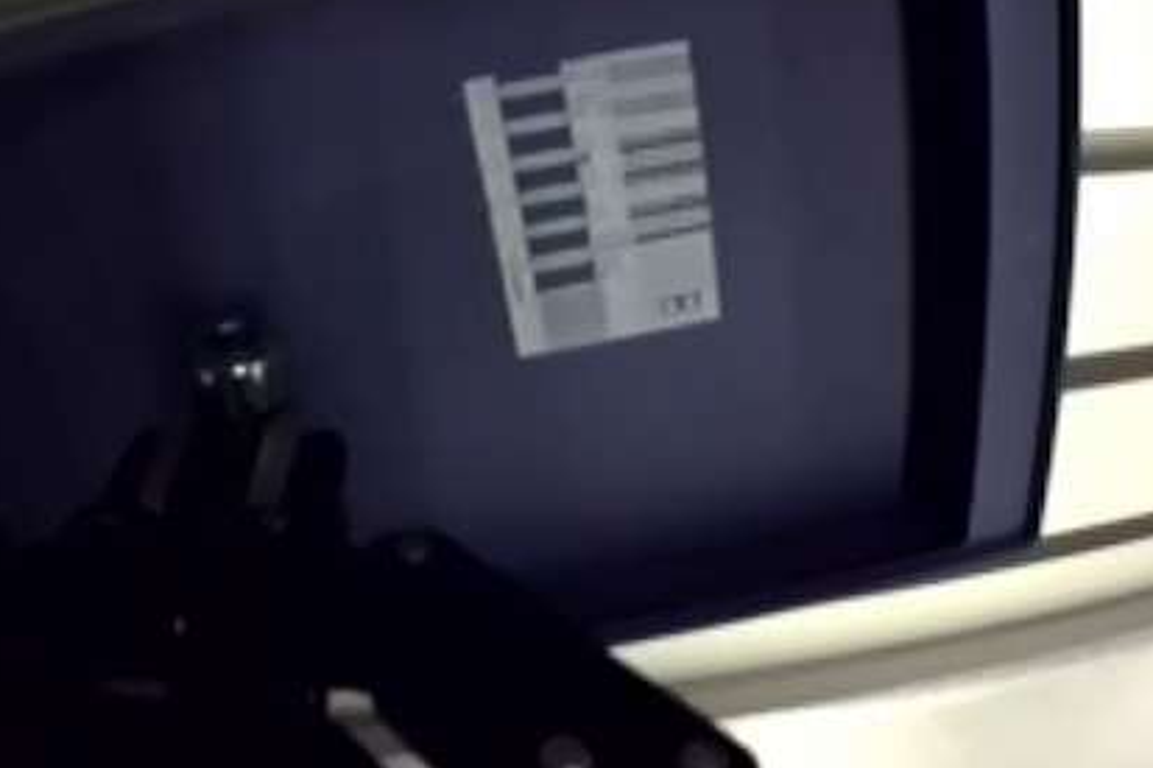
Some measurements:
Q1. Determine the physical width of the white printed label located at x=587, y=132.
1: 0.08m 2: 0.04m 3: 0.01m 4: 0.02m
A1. 2

